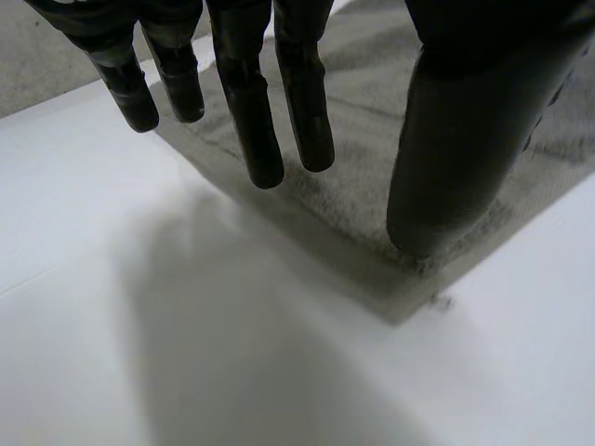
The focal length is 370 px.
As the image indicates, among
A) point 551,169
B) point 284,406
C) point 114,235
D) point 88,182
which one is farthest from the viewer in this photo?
point 88,182

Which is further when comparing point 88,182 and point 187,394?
point 88,182

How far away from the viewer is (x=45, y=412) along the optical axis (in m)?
0.12

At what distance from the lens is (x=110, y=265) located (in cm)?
18.0

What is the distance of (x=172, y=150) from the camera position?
0.27 m

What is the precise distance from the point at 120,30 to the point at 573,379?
0.534 ft

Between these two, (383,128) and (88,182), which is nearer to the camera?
(383,128)

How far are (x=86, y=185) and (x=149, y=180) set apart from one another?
2.34 inches

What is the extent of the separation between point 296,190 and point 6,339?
0.476 feet

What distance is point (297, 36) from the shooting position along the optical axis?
0.416ft

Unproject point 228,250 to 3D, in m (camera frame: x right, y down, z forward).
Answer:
(-0.031, 0.011, 0.162)

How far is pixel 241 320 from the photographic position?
0.13 m

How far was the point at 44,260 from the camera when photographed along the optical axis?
19.9 cm

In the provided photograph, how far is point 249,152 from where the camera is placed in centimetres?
14.1

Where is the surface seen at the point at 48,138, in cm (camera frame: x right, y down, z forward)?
(-26.9, -9.4, 39.0)

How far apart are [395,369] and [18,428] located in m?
0.13

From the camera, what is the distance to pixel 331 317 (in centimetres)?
12.1

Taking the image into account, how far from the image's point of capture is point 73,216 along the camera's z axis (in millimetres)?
229

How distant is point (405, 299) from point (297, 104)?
8.2cm

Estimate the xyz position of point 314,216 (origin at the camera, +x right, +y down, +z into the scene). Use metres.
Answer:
(0.007, -0.004, 0.161)

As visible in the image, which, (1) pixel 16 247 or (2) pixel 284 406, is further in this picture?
(1) pixel 16 247

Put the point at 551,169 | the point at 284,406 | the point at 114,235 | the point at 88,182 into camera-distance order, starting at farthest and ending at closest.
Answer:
the point at 88,182 → the point at 114,235 → the point at 551,169 → the point at 284,406

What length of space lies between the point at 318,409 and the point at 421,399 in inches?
1.10
